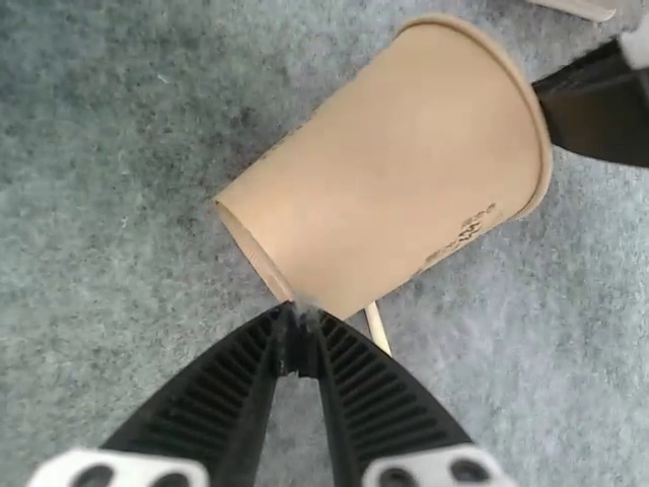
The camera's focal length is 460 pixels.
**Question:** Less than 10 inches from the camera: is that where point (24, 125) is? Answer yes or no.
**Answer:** Yes

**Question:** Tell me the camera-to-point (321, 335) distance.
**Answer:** 4.7 inches

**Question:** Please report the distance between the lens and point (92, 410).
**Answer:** 5.8 inches

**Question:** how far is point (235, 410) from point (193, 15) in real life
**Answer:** 5.3 inches

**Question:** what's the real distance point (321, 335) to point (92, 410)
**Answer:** 3.3 inches

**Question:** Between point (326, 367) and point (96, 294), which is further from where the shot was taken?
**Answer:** Point (96, 294)

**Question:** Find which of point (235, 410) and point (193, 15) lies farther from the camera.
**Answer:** Point (193, 15)

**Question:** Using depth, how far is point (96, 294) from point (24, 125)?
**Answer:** 2.2 inches

